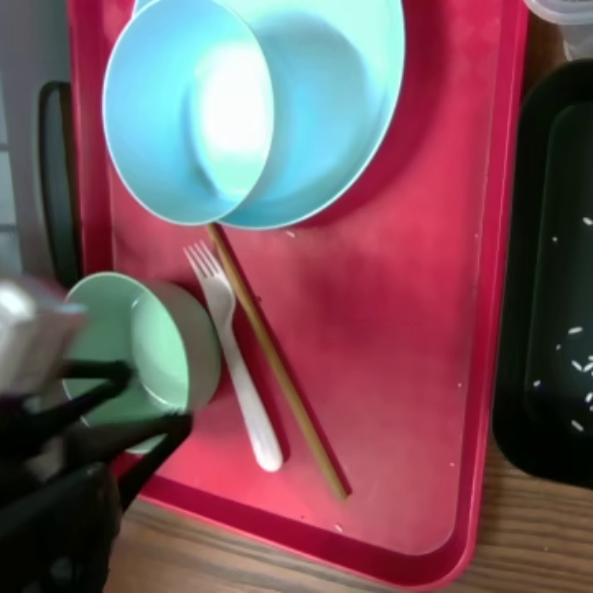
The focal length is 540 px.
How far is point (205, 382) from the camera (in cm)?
34.4
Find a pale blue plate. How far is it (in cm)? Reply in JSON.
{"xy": [333, 40], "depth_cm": 29.5}
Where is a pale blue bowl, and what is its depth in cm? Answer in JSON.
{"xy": [186, 104], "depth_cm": 33.8}
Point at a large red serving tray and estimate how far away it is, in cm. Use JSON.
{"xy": [376, 282], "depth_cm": 31.3}
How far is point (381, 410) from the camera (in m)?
0.326
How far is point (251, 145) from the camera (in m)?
0.327
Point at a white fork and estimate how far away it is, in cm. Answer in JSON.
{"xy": [208, 270], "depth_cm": 35.2}
